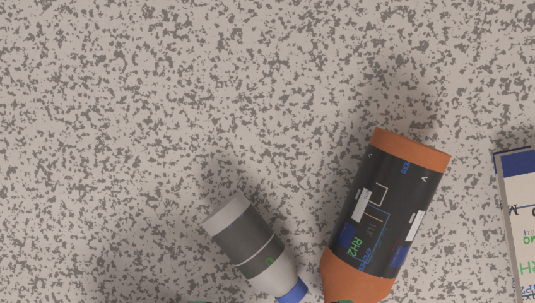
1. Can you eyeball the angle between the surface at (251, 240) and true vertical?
67 degrees.
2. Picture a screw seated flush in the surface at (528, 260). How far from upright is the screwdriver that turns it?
0 degrees.
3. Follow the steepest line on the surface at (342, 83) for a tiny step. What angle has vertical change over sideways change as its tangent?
0 degrees.
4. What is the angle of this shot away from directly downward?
10 degrees.
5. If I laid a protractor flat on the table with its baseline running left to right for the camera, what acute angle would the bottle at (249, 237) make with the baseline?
51 degrees.
